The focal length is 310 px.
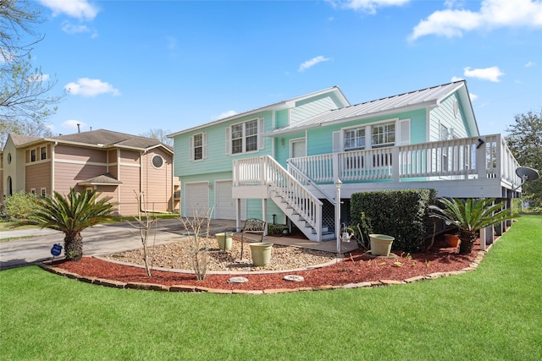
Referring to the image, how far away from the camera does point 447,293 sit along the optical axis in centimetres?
425

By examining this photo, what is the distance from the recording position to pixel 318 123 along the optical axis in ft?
37.7

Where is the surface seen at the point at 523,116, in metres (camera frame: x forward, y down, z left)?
(29.44, -6.20, -24.36)

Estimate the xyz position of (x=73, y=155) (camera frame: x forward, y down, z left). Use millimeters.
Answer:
(20625, -1658, 13353)

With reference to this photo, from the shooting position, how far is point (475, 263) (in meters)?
5.93

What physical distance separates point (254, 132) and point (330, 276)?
10.1 m

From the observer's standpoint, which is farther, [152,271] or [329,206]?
[329,206]

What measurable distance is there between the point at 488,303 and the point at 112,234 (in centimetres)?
1127

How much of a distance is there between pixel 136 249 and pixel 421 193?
7117mm

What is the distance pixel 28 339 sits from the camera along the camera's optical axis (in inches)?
127

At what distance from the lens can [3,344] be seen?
3.13m

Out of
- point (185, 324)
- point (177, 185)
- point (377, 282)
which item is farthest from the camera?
point (177, 185)

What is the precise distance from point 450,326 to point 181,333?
2872 millimetres

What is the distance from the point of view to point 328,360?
2.68 m

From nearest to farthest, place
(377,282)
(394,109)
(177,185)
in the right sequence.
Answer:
(377,282) < (394,109) < (177,185)

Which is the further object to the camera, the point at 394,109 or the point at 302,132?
the point at 302,132

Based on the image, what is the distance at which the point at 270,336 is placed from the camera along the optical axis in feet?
10.3

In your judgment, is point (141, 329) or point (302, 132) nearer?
point (141, 329)

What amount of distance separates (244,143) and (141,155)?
1155cm

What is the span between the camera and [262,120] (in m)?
14.0

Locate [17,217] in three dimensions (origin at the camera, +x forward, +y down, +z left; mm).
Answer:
(17156, 2093, 14247)

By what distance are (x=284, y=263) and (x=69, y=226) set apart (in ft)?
15.1

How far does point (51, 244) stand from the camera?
918cm
